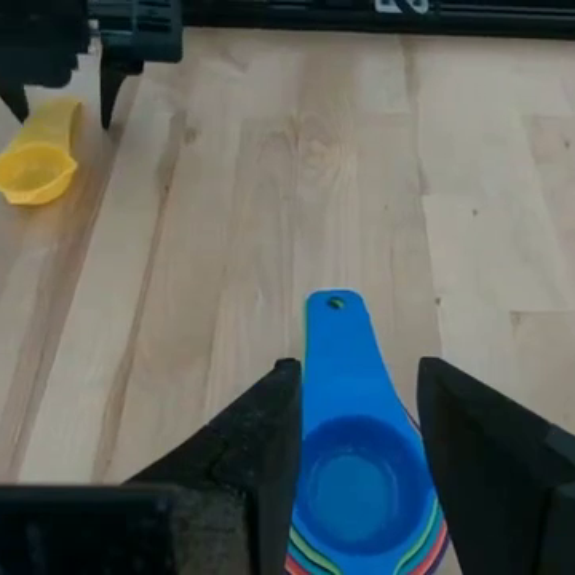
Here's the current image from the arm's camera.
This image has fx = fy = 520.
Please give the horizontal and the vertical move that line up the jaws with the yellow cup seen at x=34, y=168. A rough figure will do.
Left by 205 mm, up by 8 mm.
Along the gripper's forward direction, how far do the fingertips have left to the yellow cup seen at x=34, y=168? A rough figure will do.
275 mm.
